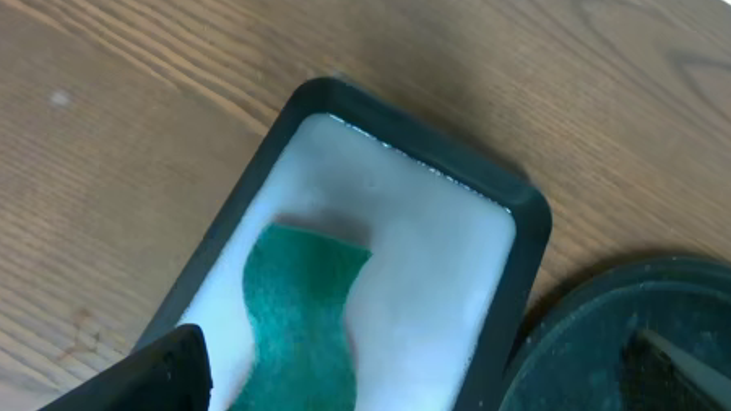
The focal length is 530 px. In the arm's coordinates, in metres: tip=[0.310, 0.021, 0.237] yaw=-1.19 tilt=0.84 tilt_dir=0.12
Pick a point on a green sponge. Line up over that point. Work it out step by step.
Green sponge: at (289, 410)
Spot straight below the gripper: (299, 356)
Error right in the image ≈ -0.003 m
Error up in the image ≈ -0.027 m
Image right, in the arm's axes = (cos(yaw), sin(yaw)) = (cos(-1.19), sin(-1.19)) = (0.372, -0.928)
Image up, in the arm's axes = (-sin(yaw), cos(yaw)) = (0.928, 0.372)
Move = error right × image right + error up × image up = -0.003 × (0.372, -0.928) + (-0.027) × (0.928, 0.372) = (-0.026, -0.007) m
New position = tip + move = (0.310, 0.021) + (-0.026, -0.007) = (0.284, 0.014) m
Length of the move = √((-0.026)² + (-0.007)²) = 0.027 m
Already lined up (within 0.02 m)? 0.027 ≥ 0.02, so no
